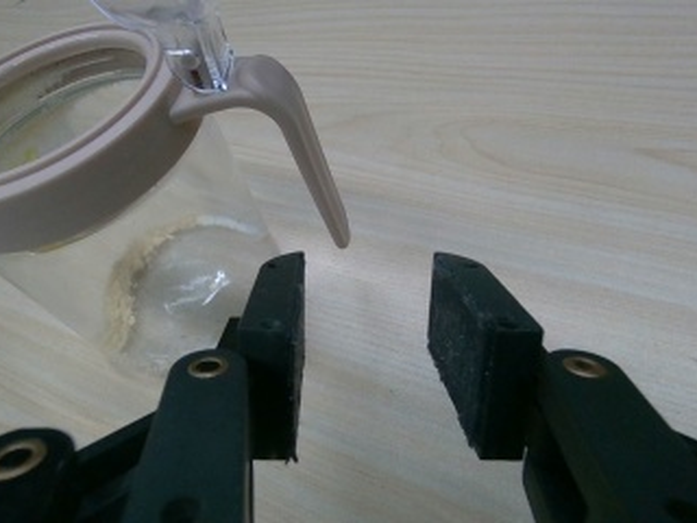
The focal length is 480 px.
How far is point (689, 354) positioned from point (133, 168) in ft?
0.536

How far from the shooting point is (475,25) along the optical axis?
0.272m

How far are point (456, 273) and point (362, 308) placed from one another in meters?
0.084

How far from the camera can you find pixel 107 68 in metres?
0.145

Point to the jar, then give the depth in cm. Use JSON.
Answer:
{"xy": [75, 164], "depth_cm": 9.8}

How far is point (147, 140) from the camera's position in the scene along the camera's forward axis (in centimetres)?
10.8

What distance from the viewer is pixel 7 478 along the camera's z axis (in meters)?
0.051

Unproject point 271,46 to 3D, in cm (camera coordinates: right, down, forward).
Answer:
(-5.0, -13.8, 30.2)

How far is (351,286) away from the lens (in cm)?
18.1

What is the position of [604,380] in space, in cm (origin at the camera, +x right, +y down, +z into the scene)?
(3.6, 1.7, 6.9)

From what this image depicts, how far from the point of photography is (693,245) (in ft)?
0.542

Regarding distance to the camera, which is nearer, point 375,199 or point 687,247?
point 687,247

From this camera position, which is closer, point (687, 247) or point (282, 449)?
point (282, 449)

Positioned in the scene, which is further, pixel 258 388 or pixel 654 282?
pixel 654 282

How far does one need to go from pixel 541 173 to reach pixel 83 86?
0.173 m

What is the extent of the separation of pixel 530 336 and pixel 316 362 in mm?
102

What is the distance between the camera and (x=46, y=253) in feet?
0.376

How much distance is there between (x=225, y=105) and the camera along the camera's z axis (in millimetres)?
113
